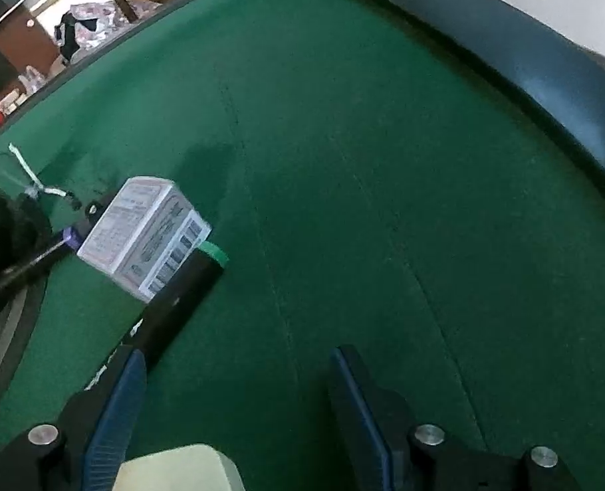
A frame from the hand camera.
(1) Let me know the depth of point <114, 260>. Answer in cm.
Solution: 15.4cm.
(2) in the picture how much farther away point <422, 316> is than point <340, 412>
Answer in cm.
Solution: 3.0cm.
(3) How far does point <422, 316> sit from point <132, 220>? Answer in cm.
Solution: 12.1cm.
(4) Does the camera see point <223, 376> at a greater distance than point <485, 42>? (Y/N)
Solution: N.
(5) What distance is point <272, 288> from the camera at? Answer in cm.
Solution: 16.1cm.
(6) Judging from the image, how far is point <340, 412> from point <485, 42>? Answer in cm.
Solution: 20.1cm.
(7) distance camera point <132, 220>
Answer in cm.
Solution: 16.2cm.
